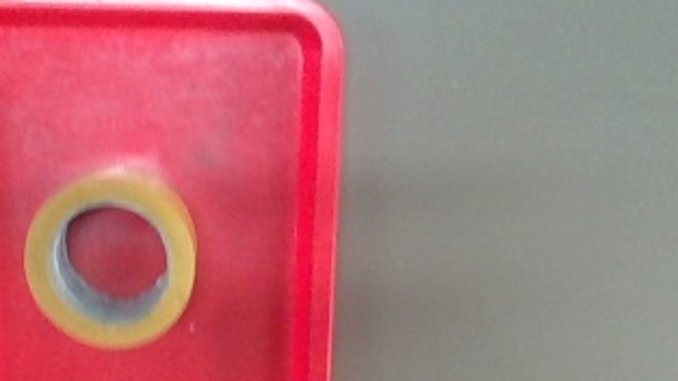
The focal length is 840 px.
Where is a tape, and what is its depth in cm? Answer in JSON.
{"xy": [50, 271], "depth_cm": 54.3}
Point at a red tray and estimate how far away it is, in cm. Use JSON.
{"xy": [254, 109], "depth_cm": 56.8}
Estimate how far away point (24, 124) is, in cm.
57.0
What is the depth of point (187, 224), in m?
0.557
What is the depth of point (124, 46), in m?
0.559
